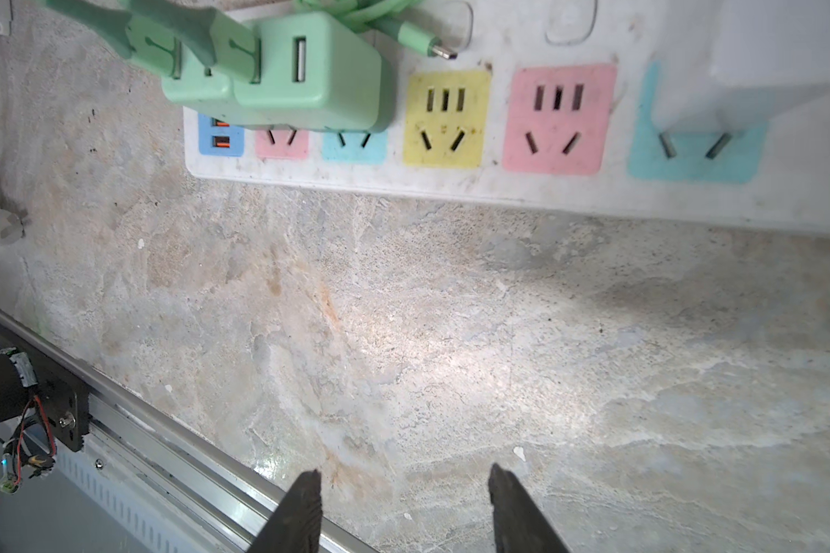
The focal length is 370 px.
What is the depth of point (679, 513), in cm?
16.0
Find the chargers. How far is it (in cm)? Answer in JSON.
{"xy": [295, 77], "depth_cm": 11.8}
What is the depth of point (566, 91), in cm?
12.9
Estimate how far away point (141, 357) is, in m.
0.31
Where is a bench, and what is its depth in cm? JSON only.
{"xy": [466, 327], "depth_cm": 18.9}
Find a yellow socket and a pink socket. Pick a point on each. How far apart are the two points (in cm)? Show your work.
Yellow socket: pixel (447, 118), depth ≈ 14.8 cm
Pink socket: pixel (559, 118), depth ≈ 13.1 cm
Difference across the image ≈ 3.9 cm
Depth difference = 14.8 − 13.1 = 1.7 cm
Straight-line distance = √(difference across the image² + depth difference²) = √(3.9² + 1.7²) = 4.3 cm
